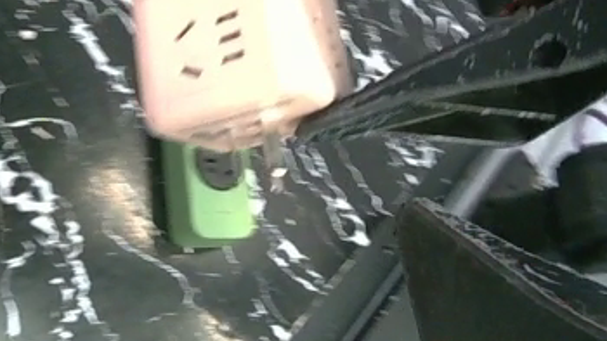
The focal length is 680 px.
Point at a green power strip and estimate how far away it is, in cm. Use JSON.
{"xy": [210, 213], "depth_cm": 41.1}
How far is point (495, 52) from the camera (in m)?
0.178
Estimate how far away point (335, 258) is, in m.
0.489
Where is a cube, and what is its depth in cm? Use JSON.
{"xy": [240, 54], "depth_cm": 19.7}
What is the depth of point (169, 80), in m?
0.207
